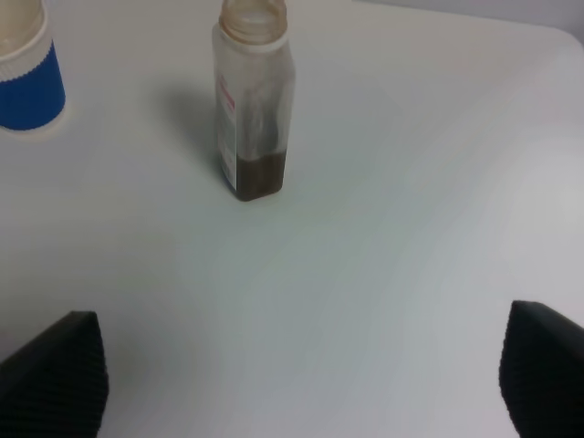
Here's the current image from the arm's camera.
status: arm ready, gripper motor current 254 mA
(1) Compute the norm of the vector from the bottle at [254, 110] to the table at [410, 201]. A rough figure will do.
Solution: 16 cm
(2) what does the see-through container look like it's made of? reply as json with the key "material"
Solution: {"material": "clear plastic or glass"}
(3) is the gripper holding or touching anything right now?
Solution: no, the gripper is open and isn't holding anything.
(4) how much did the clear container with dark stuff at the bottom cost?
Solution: i can't tell its price from a photo.
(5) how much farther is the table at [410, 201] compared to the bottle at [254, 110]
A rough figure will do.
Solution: 10 cm
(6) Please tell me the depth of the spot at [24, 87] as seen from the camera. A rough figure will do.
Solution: 40 cm
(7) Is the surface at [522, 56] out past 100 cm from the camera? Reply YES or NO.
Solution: NO
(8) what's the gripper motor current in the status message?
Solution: the gripper motor current is 254 mA.
